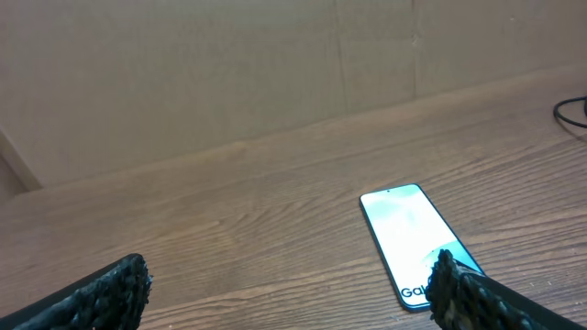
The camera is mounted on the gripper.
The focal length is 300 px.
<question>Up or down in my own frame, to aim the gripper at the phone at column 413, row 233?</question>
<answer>The gripper should go down.</answer>
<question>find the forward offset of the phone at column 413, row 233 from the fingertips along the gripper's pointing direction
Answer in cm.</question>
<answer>17 cm ahead.</answer>
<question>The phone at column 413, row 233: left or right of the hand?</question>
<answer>Right, that's it.</answer>
